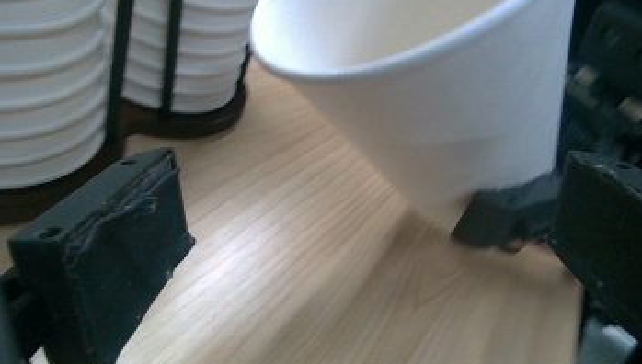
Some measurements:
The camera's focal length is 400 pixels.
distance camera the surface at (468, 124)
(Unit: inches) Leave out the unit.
4
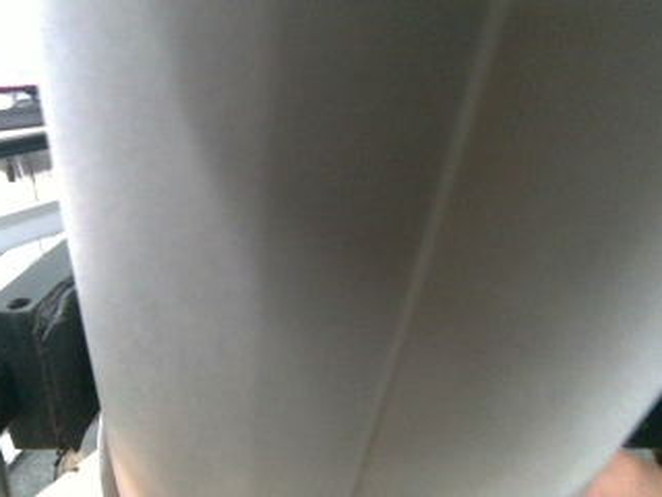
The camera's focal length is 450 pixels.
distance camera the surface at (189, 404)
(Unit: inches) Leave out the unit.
2
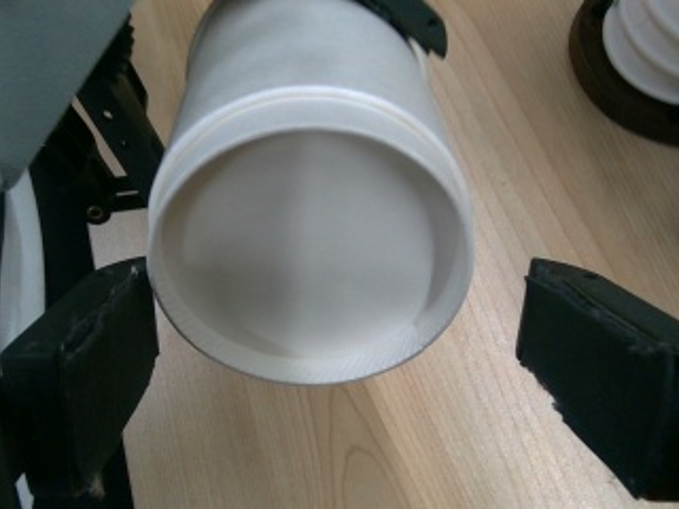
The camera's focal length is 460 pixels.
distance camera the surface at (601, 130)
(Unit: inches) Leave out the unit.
9
